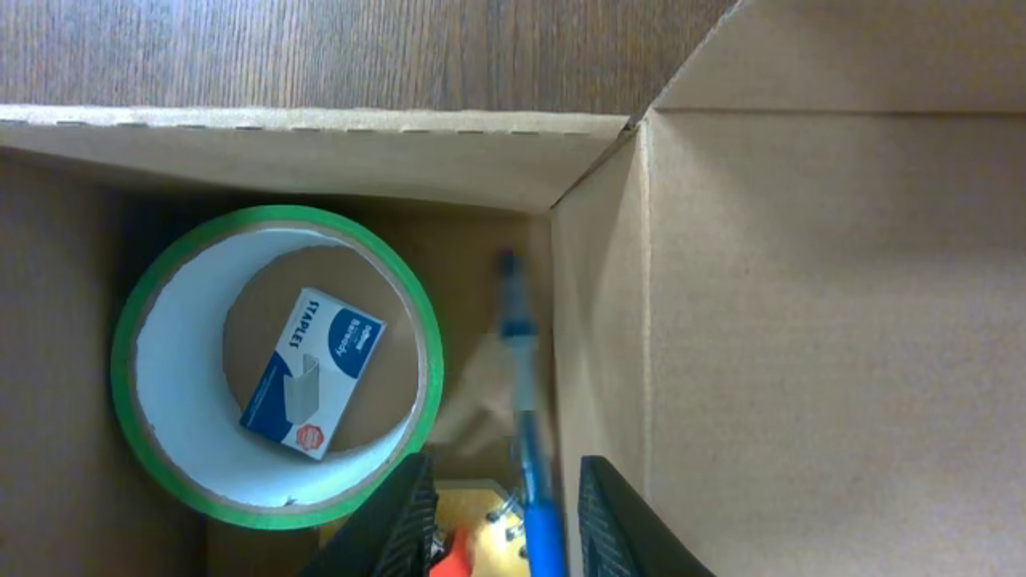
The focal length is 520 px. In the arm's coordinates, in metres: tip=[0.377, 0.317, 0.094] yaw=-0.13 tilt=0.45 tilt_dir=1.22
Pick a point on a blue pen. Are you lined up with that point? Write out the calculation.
Blue pen: pixel (518, 330)
Spot straight below the gripper: (480, 383)
Offset right in the image: about 0.015 m
Offset up in the image: about 0.020 m
Image right, in the arm's axes = (cos(yaw), sin(yaw)) = (cos(-0.13), sin(-0.13)) = (0.992, -0.130)
Image up, in the arm's axes = (-sin(yaw), cos(yaw)) = (0.130, 0.992)
Move = offset right * image right + offset up * image up = 0.015 * (0.992, -0.130) + 0.020 * (0.130, 0.992) = (0.017, 0.018) m
New position = tip + move = (0.377, 0.317) + (0.017, 0.018) = (0.394, 0.335) m
Distance to move = sqrt(0.017^2 + 0.018^2) = 0.025 m
Lined up (within 0.02 m)? 0.025 >= 0.02, so no
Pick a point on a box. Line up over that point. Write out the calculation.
Box: pixel (329, 338)
Spot straight below the gripper: (480, 383)
Offset right in the image: about -0.052 m
Offset up in the image: about 0.018 m
Image right, in the arm's axes = (cos(yaw), sin(yaw)) = (cos(-0.13), sin(-0.13)) = (0.992, -0.130)
Image up, in the arm's axes = (-sin(yaw), cos(yaw)) = (0.130, 0.992)
Move = offset right * image right + offset up * image up = -0.052 * (0.992, -0.130) + 0.018 * (0.130, 0.992) = (-0.049, 0.025) m
New position = tip + move = (0.377, 0.317) + (-0.049, 0.025) = (0.328, 0.342) m
Distance to move = sqrt((-0.049)^2 + 0.025^2) = 0.055 m
Already lined up (within 0.02 m)? 0.055 >= 0.02, so no
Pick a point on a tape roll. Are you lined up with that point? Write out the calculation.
Tape roll: pixel (262, 488)
Spot straight below the gripper: (480, 383)
Offset right in the image: about -0.065 m
Offset up in the image: about -0.024 m
Image right, in the arm's axes = (cos(yaw), sin(yaw)) = (cos(-0.13), sin(-0.13)) = (0.992, -0.130)
Image up, in the arm's axes = (-sin(yaw), cos(yaw)) = (0.130, 0.992)
Move = offset right * image right + offset up * image up = -0.065 * (0.992, -0.130) + (-0.024) * (0.130, 0.992) = (-0.068, -0.015) m
New position = tip + move = (0.377, 0.317) + (-0.068, -0.015) = (0.309, 0.302) m
Distance to move = sqrt((-0.068)^2 + (-0.015)^2) = 0.070 m
Lined up (within 0.02 m)? 0.070 >= 0.02, so no
